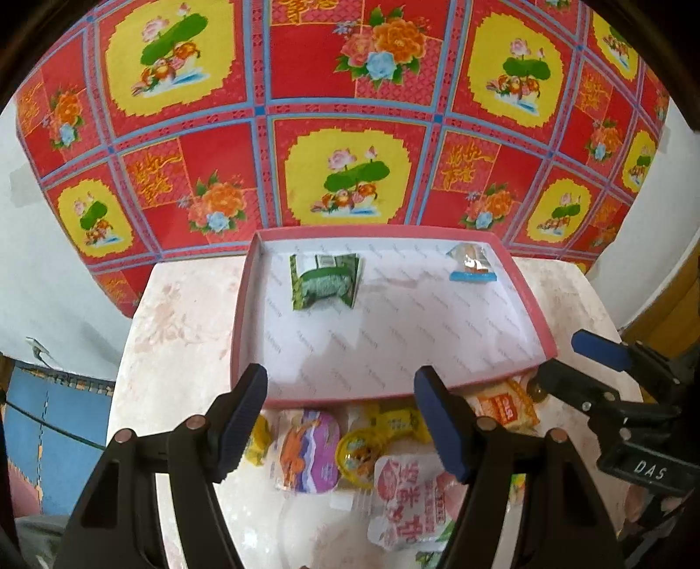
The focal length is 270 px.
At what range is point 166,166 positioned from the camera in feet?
0.604

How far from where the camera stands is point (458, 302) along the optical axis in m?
0.257

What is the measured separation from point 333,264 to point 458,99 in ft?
0.618

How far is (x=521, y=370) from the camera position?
0.181 m

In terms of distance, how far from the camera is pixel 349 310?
243 millimetres

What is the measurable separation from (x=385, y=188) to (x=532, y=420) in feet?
0.838

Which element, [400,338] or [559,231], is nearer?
[400,338]

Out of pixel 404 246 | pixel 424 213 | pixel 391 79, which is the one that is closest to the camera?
pixel 391 79

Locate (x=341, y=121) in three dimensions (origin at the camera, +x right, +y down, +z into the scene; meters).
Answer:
(0.002, -0.144, 0.184)

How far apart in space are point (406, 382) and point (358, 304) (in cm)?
8.4

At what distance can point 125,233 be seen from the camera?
22.9 centimetres

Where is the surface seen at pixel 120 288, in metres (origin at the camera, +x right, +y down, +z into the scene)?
(-0.314, -0.014, 0.291)

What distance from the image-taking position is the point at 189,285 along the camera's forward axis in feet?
0.825

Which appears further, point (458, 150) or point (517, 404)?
point (458, 150)

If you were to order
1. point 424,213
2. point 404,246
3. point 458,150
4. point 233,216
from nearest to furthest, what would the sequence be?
point 458,150, point 233,216, point 424,213, point 404,246

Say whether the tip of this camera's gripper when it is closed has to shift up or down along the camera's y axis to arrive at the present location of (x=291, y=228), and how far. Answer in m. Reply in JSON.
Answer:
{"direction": "up", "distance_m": 0.105}

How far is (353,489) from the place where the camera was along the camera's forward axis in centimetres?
14.3

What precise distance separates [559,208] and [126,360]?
0.531m

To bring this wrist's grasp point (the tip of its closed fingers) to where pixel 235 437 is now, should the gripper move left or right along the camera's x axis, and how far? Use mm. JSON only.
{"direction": "left", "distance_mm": 34}

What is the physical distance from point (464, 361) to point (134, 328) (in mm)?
322

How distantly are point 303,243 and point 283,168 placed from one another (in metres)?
0.088

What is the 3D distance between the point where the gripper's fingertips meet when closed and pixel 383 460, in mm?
80

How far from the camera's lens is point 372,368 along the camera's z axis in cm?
21.1

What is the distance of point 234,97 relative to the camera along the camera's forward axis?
0.153 m

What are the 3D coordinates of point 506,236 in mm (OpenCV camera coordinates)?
(222, -82, 299)

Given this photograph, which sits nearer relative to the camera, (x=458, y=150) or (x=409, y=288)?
(x=458, y=150)

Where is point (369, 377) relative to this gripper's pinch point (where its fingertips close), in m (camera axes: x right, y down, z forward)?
(0.025, 0.028, 0.075)
